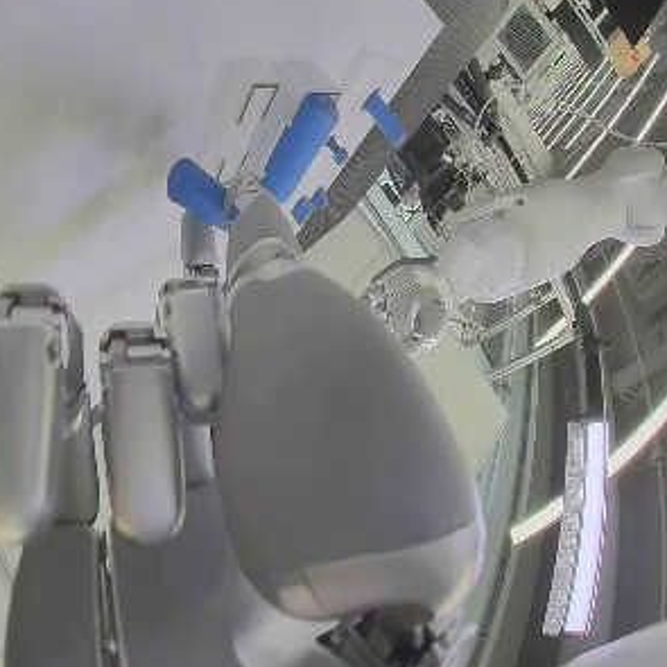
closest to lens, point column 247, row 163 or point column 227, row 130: Point column 227, row 130
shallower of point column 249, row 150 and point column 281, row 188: Point column 249, row 150
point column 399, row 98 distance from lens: 0.34 m
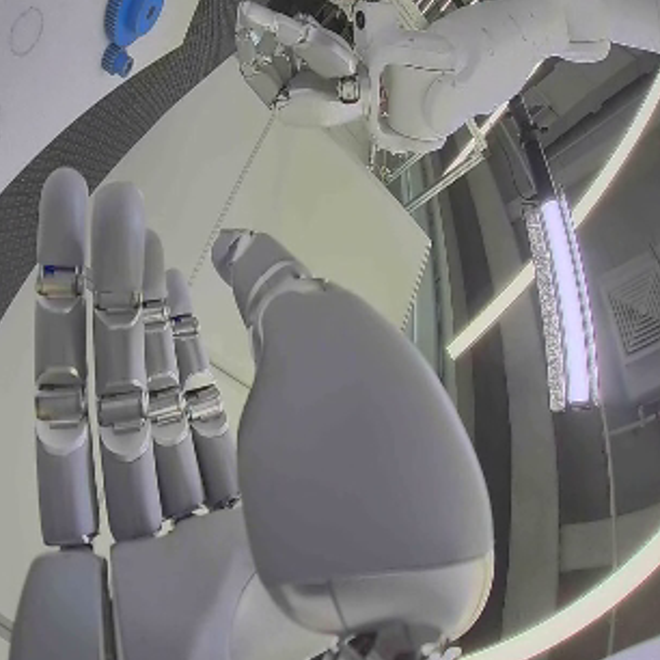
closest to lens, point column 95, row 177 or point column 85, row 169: Point column 85, row 169
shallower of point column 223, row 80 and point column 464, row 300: Point column 223, row 80
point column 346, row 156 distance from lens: 1.14 m
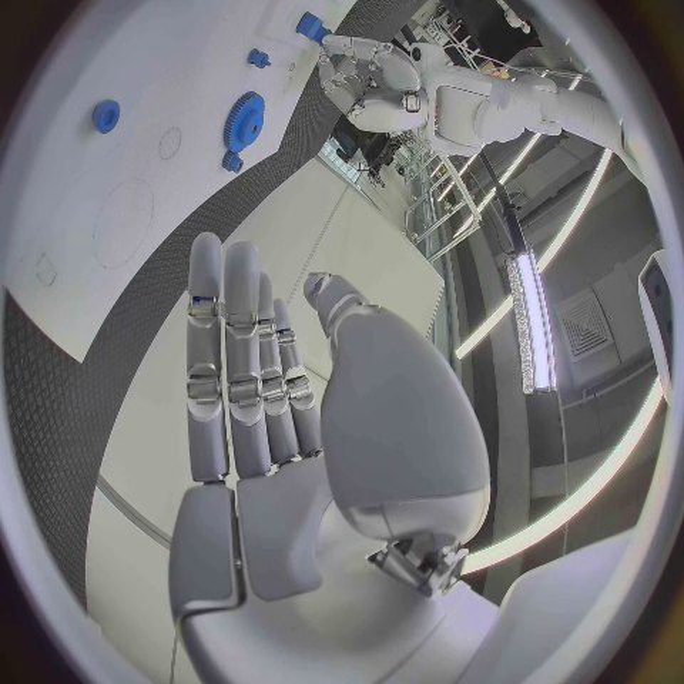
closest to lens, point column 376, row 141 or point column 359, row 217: Point column 359, row 217
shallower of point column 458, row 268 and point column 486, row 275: Point column 486, row 275
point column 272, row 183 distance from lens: 0.40 m
